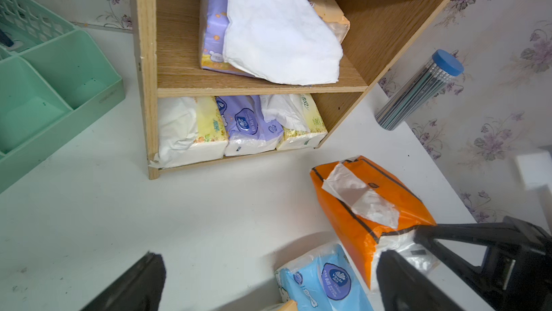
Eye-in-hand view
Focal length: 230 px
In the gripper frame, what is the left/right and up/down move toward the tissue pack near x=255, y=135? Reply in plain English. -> The alignment correction needed for the tissue pack near x=255, y=135 in gripper coordinates is 2.7 cm left and 7.5 cm down.
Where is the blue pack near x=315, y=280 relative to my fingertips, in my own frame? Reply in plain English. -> 5.7 cm right, 21.1 cm down and 12.4 cm forward, gripper frame.
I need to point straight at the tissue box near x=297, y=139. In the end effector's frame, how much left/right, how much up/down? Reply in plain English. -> To line the gripper up with the tissue box near x=297, y=139 in its own frame, it should move 4.4 cm right and 9.8 cm down.
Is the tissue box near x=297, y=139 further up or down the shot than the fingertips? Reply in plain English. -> In the shot, the tissue box near x=297, y=139 appears further up.
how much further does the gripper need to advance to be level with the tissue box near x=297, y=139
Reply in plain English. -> 28.4 cm.
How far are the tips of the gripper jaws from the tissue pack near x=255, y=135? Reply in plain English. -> Approximately 26.5 cm.
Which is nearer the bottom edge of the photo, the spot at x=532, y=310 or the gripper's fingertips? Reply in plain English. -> The spot at x=532, y=310 is closer to the bottom edge than the gripper's fingertips.
